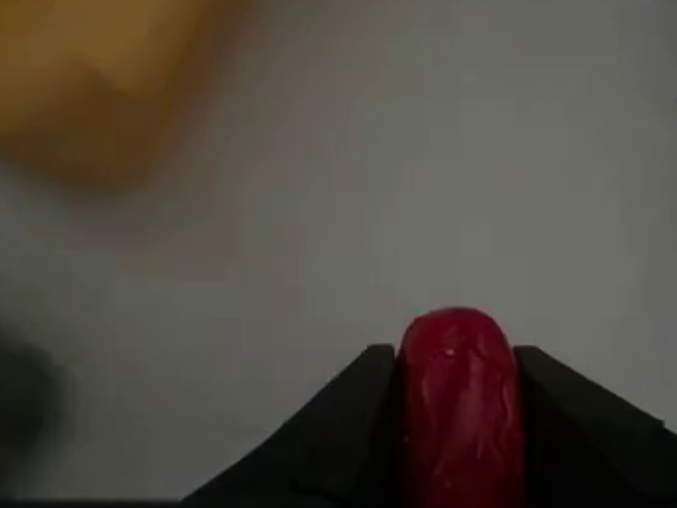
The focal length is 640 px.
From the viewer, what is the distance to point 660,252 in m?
0.217

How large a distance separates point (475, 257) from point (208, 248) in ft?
0.309

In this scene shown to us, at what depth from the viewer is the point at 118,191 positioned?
0.776ft

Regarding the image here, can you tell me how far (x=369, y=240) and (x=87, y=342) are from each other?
4.04 inches

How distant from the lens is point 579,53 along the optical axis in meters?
0.237

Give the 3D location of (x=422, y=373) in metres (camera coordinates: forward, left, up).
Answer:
(0.090, -0.012, -0.017)

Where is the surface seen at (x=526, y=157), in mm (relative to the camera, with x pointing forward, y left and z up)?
(229, -70, 35)

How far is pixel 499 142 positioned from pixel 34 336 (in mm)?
177

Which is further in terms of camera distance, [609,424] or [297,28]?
[297,28]

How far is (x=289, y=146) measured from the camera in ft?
0.775

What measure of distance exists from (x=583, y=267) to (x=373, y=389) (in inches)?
6.14

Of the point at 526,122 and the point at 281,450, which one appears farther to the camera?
the point at 526,122

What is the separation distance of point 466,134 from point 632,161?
6.3cm

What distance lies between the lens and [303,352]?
21.8cm

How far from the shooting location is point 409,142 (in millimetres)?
233

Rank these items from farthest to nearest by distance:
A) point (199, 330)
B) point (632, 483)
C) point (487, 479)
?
point (199, 330) > point (487, 479) > point (632, 483)

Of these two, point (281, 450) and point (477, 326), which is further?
point (477, 326)

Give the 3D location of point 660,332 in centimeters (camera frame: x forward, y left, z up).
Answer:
(21.0, -11.2, -2.7)

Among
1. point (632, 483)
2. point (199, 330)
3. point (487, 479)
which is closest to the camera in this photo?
point (632, 483)

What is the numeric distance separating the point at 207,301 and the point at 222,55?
86 millimetres

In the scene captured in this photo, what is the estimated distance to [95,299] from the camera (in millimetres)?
228

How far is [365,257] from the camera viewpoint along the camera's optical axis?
0.736 ft

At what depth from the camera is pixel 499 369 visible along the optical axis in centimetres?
8.9
